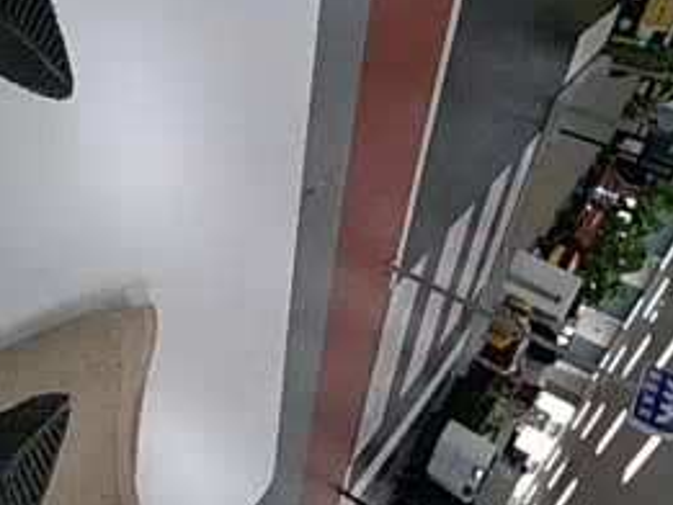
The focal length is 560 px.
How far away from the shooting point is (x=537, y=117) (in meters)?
5.888

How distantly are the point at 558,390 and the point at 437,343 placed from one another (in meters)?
5.760

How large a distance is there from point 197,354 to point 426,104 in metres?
2.762

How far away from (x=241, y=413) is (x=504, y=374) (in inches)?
355.93

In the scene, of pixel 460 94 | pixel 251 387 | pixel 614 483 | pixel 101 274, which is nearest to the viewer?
pixel 101 274

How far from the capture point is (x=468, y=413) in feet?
28.826

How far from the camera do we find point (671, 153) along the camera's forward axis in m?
5.989

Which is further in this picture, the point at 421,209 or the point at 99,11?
the point at 421,209

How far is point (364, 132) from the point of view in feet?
8.314

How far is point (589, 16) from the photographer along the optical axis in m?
5.951

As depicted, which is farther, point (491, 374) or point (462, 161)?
point (491, 374)

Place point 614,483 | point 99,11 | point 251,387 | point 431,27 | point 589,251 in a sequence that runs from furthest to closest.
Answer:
point 589,251
point 614,483
point 431,27
point 251,387
point 99,11

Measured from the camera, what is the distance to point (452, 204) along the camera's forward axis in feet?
14.696

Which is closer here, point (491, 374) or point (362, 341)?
point (362, 341)

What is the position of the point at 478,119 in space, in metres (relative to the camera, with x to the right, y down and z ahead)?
(1.008, -0.955, 4.073)

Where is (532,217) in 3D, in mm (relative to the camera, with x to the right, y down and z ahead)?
(2854, -513, 8400)

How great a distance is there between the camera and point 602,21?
22.375 ft

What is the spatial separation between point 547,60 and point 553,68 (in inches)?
16.56

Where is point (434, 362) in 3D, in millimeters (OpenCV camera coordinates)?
(1149, 1303, 6759)

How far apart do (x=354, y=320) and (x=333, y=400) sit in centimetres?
72.1

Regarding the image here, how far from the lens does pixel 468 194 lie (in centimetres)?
479.0

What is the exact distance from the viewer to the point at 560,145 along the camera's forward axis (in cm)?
763.3

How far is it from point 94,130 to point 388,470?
745.9 cm
